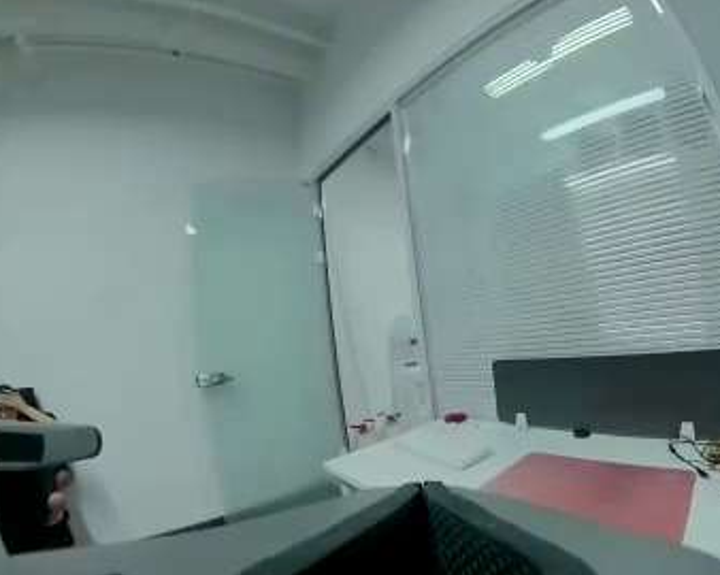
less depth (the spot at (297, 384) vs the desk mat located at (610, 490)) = desk mat located at (610, 490)
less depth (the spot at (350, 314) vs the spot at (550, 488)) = spot at (550, 488)
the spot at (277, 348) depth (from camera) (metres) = 2.0
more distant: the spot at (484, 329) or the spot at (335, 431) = spot at (335, 431)
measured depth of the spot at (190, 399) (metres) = 1.8
